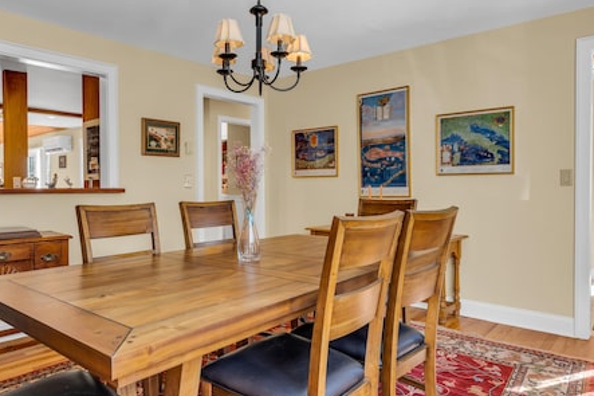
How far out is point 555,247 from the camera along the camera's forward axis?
3264 millimetres

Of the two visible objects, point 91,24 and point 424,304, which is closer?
point 91,24

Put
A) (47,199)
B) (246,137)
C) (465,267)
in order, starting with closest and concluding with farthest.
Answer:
(47,199), (465,267), (246,137)

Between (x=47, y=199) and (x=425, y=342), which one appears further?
(x=47, y=199)

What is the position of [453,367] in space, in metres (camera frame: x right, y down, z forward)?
(0.92, 1.00, 2.58)

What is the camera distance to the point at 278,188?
15.9 ft

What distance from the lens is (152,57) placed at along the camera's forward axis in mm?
3767

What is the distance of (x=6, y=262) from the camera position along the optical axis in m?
2.55

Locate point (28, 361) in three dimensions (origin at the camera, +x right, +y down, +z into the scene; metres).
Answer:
(-1.65, 1.00, 2.54)

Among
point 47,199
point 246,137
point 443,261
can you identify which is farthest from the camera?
point 246,137

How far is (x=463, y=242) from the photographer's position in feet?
12.0

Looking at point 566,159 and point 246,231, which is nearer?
point 246,231

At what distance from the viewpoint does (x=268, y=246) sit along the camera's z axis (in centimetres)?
234

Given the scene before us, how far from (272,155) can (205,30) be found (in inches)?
73.1

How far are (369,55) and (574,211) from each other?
2.14 meters

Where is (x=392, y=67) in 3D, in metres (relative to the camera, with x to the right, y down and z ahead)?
(0.87, -1.20, 3.97)

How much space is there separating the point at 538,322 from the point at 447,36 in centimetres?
236

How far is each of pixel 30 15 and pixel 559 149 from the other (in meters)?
3.95

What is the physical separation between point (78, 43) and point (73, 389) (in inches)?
115

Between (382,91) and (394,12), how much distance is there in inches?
39.4

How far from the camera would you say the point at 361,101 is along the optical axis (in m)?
4.18

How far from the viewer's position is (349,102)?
4276mm

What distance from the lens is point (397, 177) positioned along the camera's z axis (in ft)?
13.1
